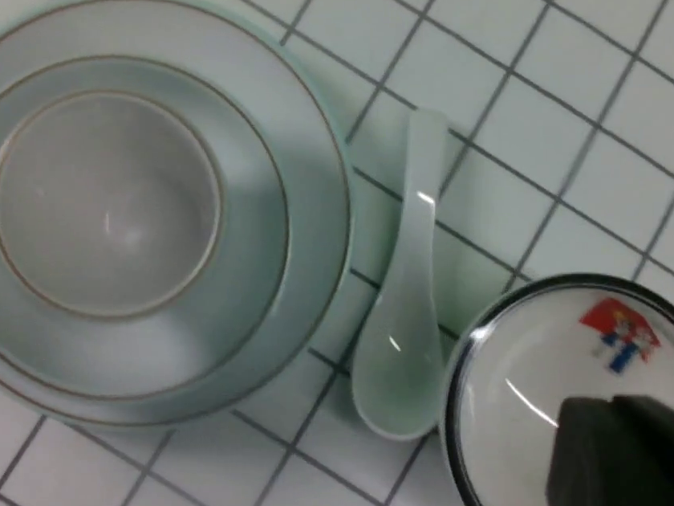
Work out how far pixel (x=554, y=132) is from pixel (x=277, y=172). (in millimeters)
Roughly 138 mm in a straight line.
What is the depth value of pixel (x=277, y=172), in millimeters?
276 mm.
What's the distance from my viewpoint to pixel (x=465, y=218), in millimeters?
I'd estimate 327 mm.
As seen in the photo, which lies farther from the camera: pixel (x=668, y=262) or pixel (x=487, y=466)?
It would be pixel (x=668, y=262).
What's the camera-distance offset of pixel (x=554, y=132) beyond pixel (x=597, y=335), in millimeters?
My estimate is 44 mm.
